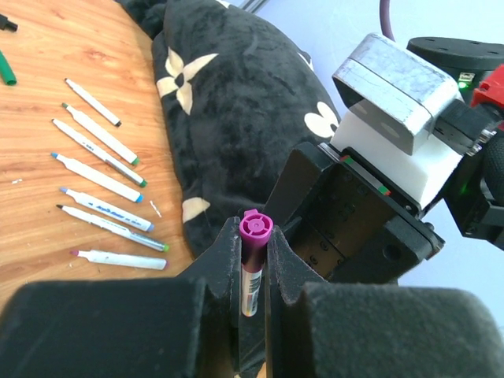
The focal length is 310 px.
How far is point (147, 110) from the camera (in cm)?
49.4
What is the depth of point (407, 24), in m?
0.62
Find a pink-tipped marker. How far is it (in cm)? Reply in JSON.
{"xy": [95, 256], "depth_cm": 31.6}
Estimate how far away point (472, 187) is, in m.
0.21
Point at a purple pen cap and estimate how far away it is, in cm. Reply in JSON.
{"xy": [256, 224], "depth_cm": 12.0}
